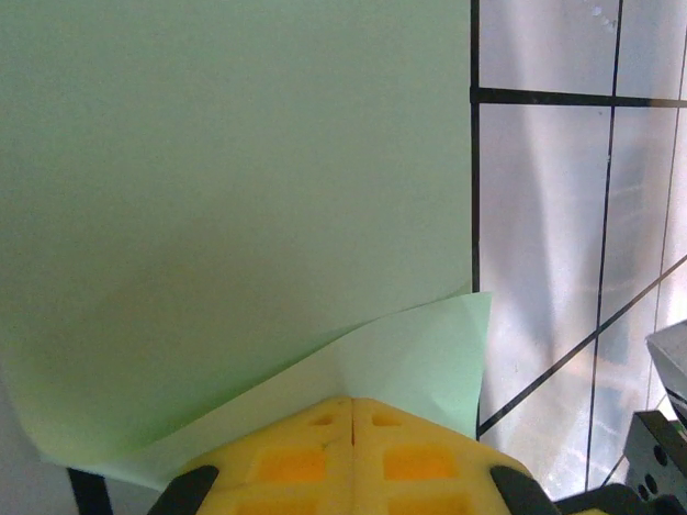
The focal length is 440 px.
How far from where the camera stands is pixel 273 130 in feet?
0.24

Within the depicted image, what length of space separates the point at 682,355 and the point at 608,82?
0.340 feet

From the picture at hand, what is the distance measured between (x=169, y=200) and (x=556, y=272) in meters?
0.14

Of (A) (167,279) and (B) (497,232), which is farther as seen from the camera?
(B) (497,232)

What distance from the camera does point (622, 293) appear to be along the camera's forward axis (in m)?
0.22

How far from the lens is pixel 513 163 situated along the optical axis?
12.9 centimetres

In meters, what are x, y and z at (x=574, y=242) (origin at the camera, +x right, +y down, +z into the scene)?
(0.089, -0.006, 0.167)

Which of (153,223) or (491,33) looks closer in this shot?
(153,223)

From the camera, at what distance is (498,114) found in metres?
0.12

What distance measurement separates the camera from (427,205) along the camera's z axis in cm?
10.5

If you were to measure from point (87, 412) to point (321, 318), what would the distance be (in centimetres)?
4.3

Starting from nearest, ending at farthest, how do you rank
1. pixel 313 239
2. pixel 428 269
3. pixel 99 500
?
pixel 99 500 → pixel 313 239 → pixel 428 269

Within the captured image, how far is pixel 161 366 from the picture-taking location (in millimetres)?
67

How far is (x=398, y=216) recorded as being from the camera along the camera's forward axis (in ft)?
0.32

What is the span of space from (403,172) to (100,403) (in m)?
0.07

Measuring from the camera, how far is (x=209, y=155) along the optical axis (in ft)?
0.22

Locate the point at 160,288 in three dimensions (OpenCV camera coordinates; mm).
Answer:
(-28, 5, 65)

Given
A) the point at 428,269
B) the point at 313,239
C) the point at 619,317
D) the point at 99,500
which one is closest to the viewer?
the point at 99,500

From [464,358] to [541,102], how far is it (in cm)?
8.3

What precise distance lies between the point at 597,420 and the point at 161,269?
23.2 centimetres

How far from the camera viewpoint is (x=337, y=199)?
0.09 meters

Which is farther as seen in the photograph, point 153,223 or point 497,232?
point 497,232

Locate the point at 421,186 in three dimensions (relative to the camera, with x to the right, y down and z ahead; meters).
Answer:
(0.018, -0.017, 0.102)
